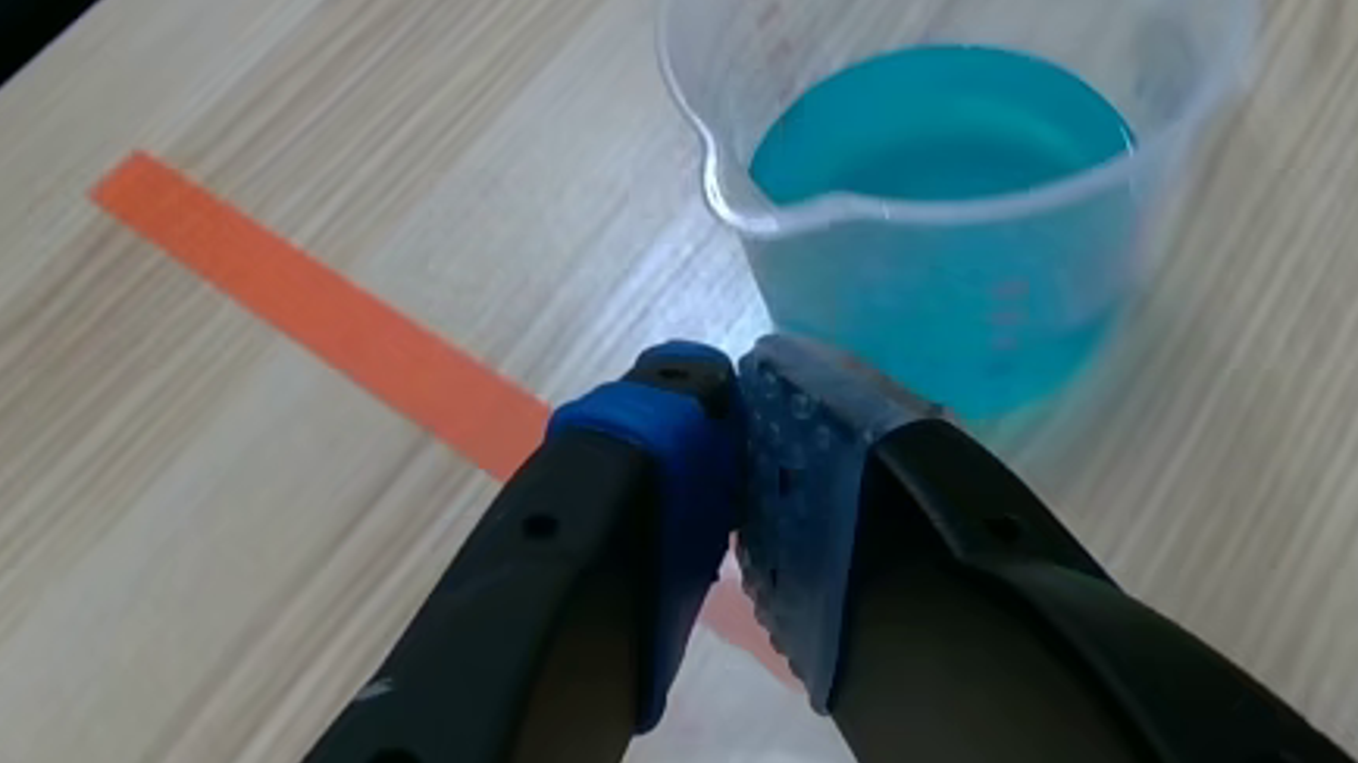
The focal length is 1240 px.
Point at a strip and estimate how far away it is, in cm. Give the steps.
Position in the image: (348, 326)
Endpoints: (298, 342), (344, 275)
Size in the image = √((344 − 298)² + (342 − 275)²) = 81 px
Real size ≈ 2.0 cm
Depth = focal length × real size ÷ size in the image = 1240 × 2.0 ÷ 81 = 30.6 cm
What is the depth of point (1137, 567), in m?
0.229
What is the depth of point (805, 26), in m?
0.249
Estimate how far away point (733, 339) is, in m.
0.274
